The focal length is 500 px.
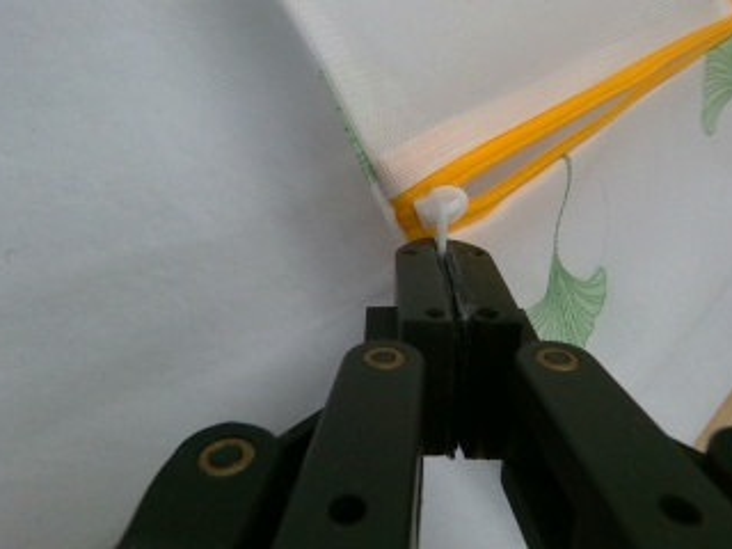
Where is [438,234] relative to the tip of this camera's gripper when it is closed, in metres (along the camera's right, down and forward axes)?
(0.003, -0.012, 0.010)

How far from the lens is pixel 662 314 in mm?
190

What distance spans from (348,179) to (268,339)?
0.155 feet

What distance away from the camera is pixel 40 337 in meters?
0.108

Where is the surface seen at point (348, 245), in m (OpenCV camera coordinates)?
(-0.005, -0.008, 0.139)

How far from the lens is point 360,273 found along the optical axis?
13.9cm

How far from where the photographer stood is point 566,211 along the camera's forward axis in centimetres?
17.5

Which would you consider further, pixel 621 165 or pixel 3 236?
pixel 621 165

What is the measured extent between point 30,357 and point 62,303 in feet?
0.042

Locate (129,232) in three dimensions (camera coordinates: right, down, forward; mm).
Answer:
(-55, -10, 118)

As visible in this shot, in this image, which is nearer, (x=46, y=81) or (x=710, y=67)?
(x=46, y=81)

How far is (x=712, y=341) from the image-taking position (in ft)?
0.669

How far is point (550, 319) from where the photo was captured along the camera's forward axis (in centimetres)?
16.5

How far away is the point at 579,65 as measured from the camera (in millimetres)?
184

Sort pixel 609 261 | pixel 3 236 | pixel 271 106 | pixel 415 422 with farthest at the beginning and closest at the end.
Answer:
1. pixel 609 261
2. pixel 271 106
3. pixel 3 236
4. pixel 415 422

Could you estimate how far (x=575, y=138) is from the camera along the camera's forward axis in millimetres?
180

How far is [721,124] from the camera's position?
0.719 ft

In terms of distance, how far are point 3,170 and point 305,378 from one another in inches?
3.22

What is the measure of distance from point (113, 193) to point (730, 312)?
0.242 metres

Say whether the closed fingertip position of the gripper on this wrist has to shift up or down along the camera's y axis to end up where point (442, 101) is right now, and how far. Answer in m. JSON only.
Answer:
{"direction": "up", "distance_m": 0.055}

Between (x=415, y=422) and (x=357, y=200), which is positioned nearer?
(x=415, y=422)

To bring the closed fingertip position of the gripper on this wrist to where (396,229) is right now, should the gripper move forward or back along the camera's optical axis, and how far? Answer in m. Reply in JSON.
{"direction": "forward", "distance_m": 0.026}

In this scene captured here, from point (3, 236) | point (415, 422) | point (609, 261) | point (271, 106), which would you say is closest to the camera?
point (415, 422)

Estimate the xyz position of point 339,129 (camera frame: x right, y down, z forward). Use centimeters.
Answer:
(-0.7, -4.0, 13.6)

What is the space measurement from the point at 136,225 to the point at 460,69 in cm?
10.9

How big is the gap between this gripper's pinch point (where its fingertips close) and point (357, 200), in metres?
0.037
